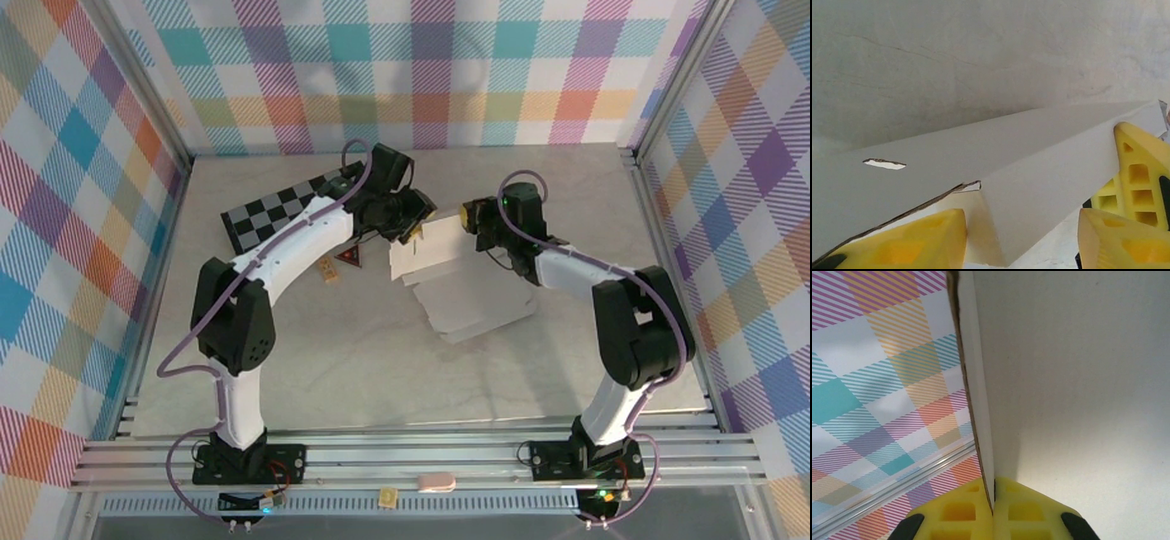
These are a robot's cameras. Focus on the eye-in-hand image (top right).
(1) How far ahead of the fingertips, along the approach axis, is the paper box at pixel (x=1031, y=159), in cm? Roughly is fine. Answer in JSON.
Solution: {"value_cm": 2}
